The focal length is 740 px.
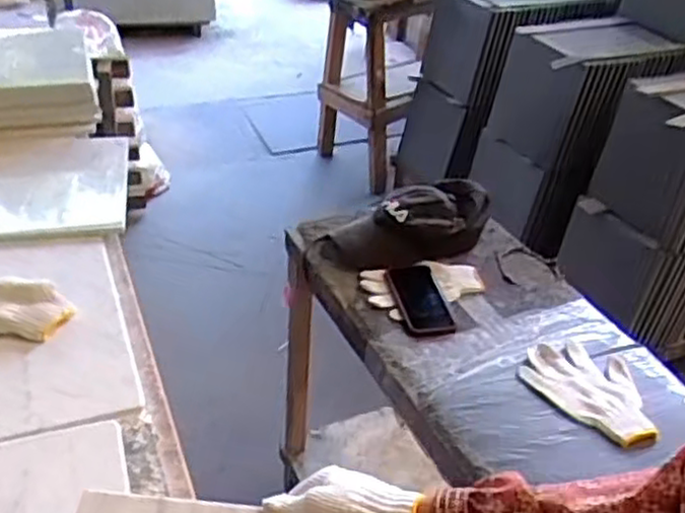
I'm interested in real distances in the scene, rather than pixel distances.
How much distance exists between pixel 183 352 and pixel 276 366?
265 millimetres

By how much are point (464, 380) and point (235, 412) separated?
1005 millimetres

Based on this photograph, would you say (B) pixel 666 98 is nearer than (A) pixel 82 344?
No

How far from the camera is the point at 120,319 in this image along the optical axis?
0.95 m

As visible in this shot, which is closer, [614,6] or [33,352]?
[33,352]

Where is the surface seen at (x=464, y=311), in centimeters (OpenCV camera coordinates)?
(18.2, 8.2, 110.6)

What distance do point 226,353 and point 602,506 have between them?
1.76 meters

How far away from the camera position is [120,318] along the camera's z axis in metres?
0.96

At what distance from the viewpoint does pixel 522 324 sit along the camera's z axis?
109.4 centimetres

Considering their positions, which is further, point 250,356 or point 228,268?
point 228,268

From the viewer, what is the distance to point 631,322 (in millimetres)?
1946

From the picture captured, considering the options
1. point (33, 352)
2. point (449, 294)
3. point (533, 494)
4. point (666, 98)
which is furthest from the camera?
point (666, 98)

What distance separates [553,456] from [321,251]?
0.51 m

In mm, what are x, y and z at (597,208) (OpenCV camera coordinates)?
(651, -123, 1891)

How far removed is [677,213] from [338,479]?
56.14 inches

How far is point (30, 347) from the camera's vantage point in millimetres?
891

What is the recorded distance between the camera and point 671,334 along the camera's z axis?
200.2 centimetres

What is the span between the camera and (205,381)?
78.09 inches

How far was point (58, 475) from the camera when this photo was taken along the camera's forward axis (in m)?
0.74

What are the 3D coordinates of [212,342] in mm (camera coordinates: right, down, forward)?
(-380, 251, 2185)

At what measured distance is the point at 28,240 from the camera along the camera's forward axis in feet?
3.59

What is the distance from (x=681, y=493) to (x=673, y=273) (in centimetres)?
153.8

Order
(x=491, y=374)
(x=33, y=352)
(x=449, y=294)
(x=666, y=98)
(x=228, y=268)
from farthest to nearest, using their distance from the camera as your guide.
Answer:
(x=228, y=268)
(x=666, y=98)
(x=449, y=294)
(x=491, y=374)
(x=33, y=352)
